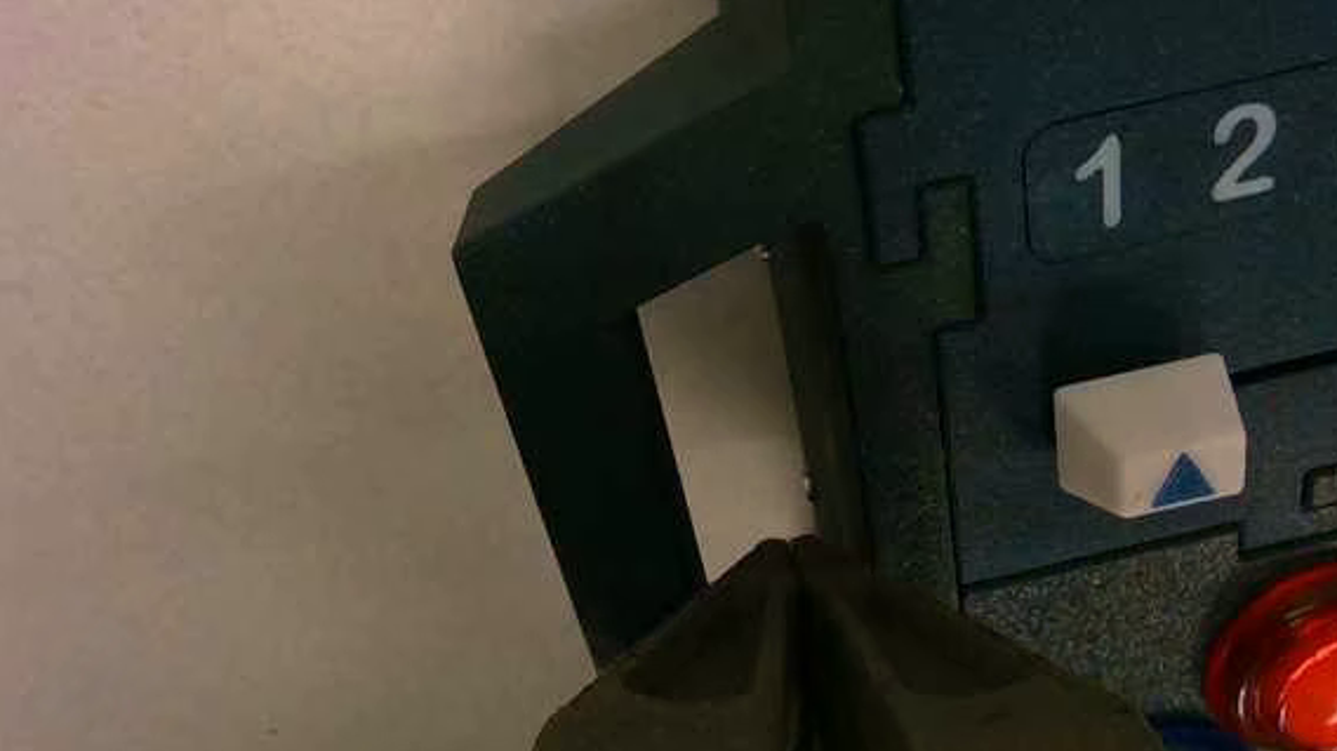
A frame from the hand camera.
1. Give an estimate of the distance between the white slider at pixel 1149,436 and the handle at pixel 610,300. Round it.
about 6 centimeters
